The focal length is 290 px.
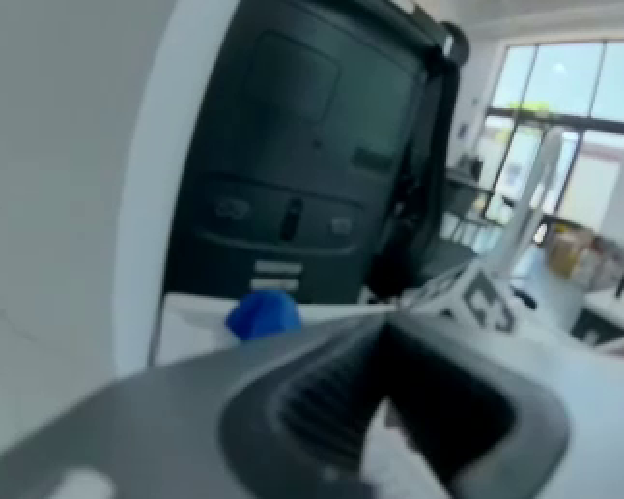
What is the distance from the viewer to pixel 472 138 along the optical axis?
5423 millimetres

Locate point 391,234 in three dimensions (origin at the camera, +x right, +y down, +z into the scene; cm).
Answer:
(22.5, -3.7, 82.2)

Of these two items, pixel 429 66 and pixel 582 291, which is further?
pixel 582 291

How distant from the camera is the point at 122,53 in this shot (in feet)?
0.241

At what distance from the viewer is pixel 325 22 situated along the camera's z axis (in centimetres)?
40.5

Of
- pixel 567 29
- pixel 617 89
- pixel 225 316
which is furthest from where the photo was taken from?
pixel 567 29

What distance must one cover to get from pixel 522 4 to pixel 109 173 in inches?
282.50

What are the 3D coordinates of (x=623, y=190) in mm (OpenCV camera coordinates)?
(4494, -572, 2727)

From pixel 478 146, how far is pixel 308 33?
651.2 cm

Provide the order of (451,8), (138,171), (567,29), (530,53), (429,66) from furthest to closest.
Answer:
(451,8) → (530,53) → (567,29) → (429,66) → (138,171)

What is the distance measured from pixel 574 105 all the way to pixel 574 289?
3.508 m

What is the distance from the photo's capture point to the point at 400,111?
559mm

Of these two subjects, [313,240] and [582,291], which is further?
[582,291]

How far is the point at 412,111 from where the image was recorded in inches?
23.01

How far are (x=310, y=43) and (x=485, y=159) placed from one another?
6.298m

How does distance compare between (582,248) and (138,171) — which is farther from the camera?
(582,248)

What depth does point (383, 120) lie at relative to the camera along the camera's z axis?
0.546m

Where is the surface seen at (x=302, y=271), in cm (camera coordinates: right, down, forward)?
(-2.0, 4.7, 62.8)

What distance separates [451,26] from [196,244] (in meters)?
0.824

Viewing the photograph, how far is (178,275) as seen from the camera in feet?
1.766

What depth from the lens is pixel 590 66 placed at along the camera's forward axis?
302.4 cm

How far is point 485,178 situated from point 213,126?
6289mm

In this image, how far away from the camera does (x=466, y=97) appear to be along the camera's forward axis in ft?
18.011
